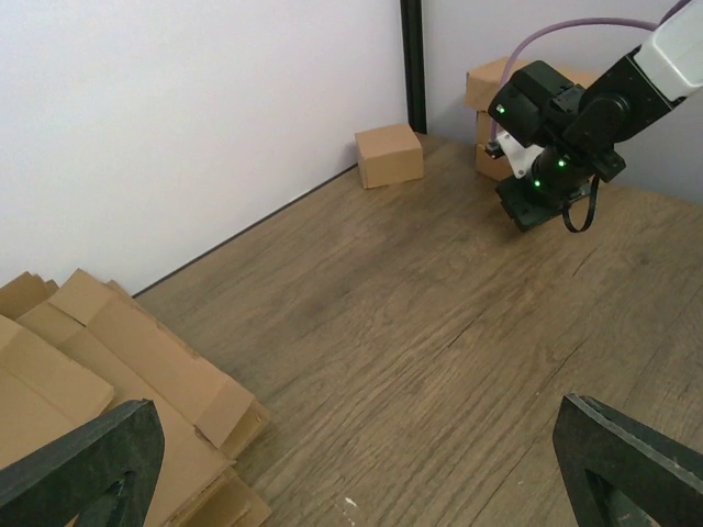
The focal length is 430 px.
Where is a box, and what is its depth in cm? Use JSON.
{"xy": [389, 148], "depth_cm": 73.5}
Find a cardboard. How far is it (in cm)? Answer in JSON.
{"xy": [52, 395], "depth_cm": 46.3}
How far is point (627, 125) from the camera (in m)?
0.363
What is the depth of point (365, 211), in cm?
70.9
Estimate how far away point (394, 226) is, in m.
0.663
